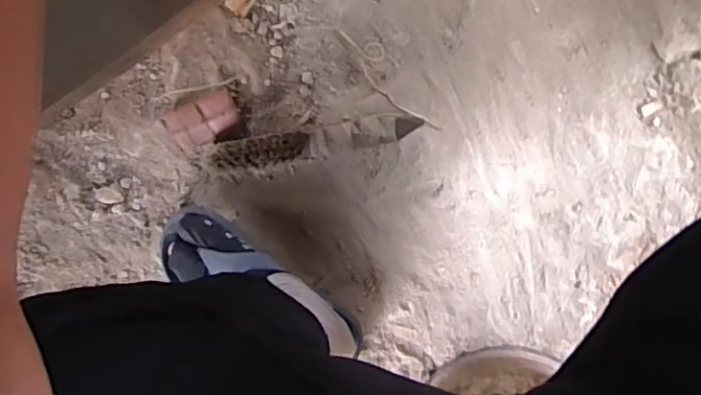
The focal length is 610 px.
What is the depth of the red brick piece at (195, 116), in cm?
66.9
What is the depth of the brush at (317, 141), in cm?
64.9
